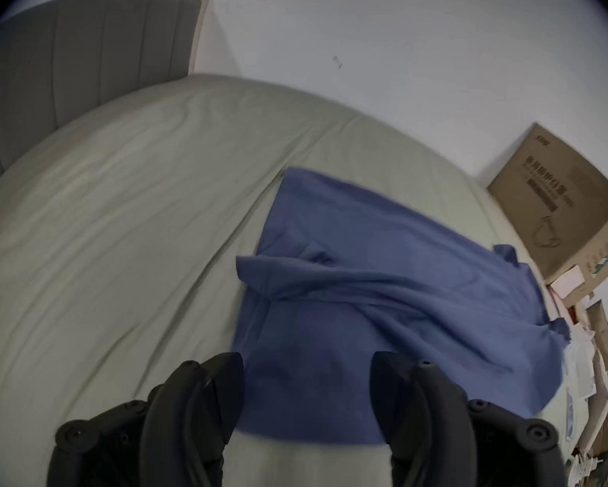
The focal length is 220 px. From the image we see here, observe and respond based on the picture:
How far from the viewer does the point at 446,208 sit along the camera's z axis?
0.365 metres

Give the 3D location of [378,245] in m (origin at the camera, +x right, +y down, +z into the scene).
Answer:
(0.075, 0.001, 0.216)

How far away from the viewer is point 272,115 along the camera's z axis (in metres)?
0.395

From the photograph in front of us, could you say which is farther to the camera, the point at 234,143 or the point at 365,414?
the point at 234,143

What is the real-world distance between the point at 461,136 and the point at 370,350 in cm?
105.2

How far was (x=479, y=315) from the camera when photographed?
18.6cm

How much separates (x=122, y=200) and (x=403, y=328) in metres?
0.270

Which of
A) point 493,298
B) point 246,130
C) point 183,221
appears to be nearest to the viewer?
point 183,221

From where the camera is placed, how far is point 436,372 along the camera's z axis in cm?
6.5

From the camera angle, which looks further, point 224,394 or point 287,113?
point 287,113

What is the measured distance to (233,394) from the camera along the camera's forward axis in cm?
8.7

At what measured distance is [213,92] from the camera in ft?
1.448

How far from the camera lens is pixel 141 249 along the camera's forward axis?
13.4cm

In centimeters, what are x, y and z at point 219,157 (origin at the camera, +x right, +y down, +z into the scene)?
(-9.9, -10.3, 23.8)

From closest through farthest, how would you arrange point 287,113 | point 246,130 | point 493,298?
point 493,298
point 246,130
point 287,113

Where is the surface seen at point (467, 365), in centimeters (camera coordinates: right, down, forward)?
(16.4, 11.8, 15.5)

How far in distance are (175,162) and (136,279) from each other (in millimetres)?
150

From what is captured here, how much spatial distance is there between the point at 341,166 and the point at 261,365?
0.931 feet

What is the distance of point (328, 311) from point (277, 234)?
0.248 feet

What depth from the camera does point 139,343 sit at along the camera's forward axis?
95 millimetres

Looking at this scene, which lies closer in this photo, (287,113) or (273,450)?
(273,450)

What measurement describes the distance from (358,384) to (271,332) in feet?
0.214

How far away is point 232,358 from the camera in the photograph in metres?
0.097
